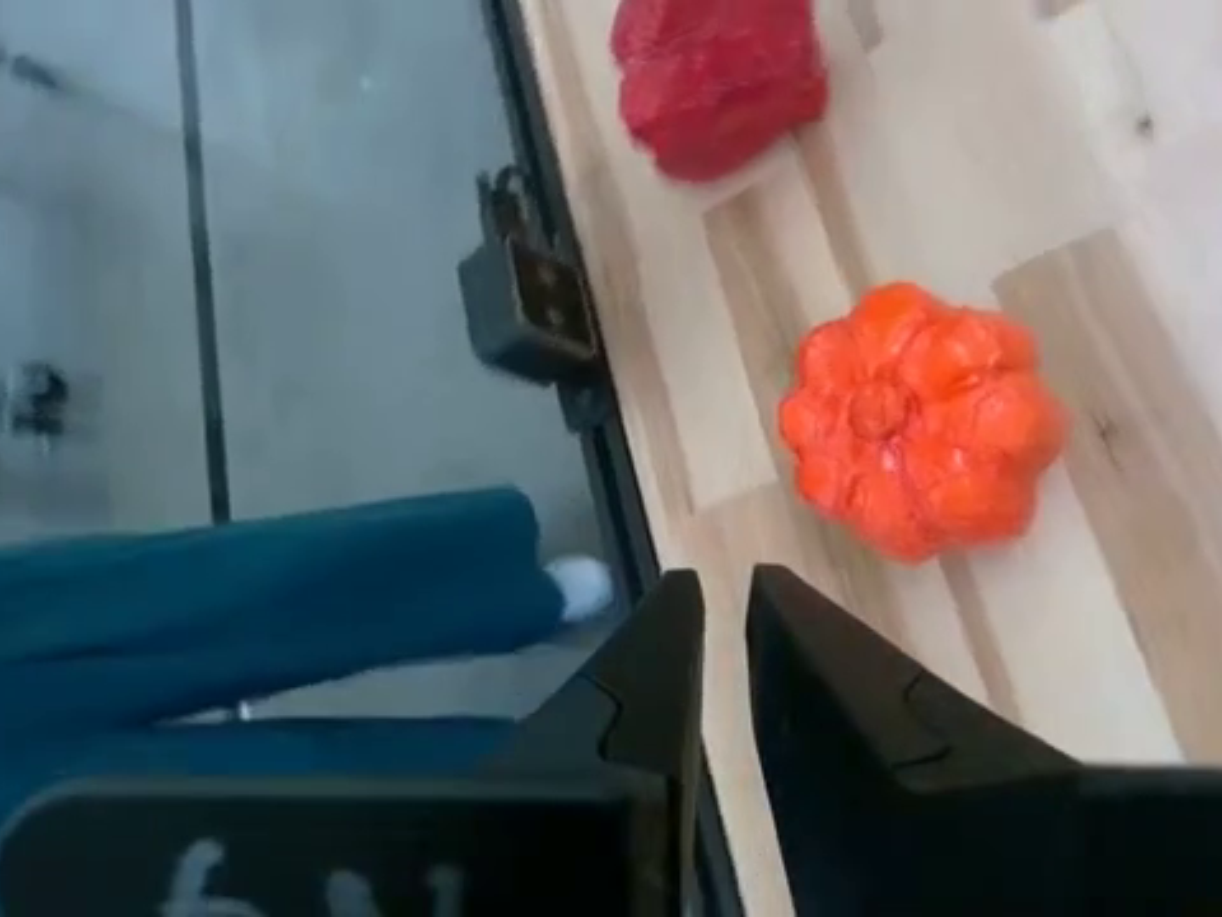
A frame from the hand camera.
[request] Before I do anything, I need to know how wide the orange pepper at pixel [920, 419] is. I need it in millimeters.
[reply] roughly 69mm
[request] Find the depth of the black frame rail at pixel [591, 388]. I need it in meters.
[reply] The depth is 0.335m.
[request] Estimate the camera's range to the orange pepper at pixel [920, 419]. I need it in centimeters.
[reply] The camera is 21.2cm from the orange pepper at pixel [920, 419].
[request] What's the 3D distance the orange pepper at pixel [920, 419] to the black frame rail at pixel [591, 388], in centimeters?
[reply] ~15.5cm
